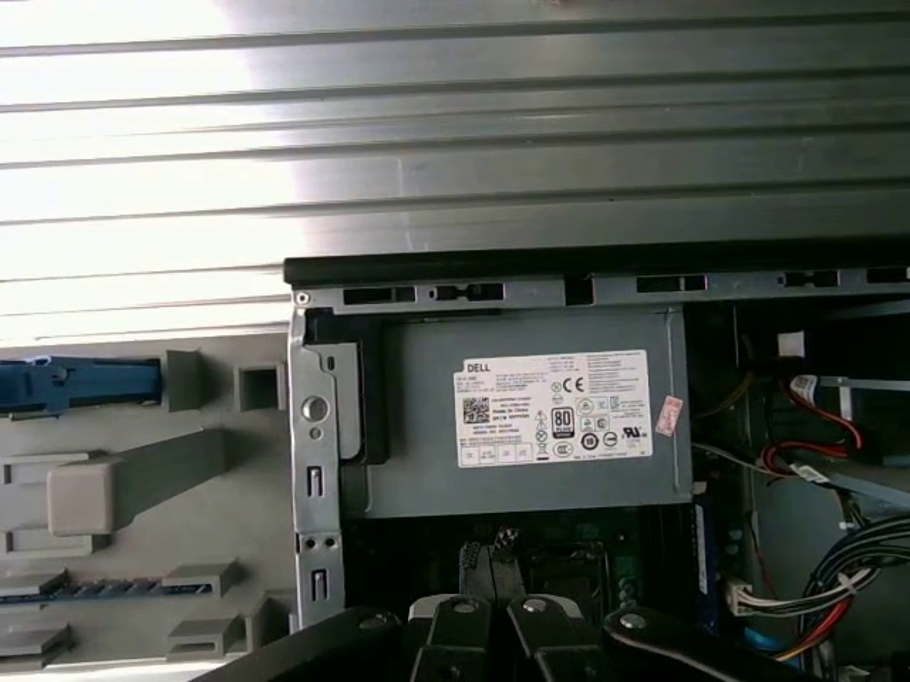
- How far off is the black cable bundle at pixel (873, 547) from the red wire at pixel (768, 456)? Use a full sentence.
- The distance from the red wire at pixel (768, 456) to the black cable bundle at pixel (873, 547) is 0.068 m.
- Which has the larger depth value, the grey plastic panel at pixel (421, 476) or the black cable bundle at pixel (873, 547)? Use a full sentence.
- Out of the grey plastic panel at pixel (421, 476) and the black cable bundle at pixel (873, 547), the one further from the camera is the black cable bundle.
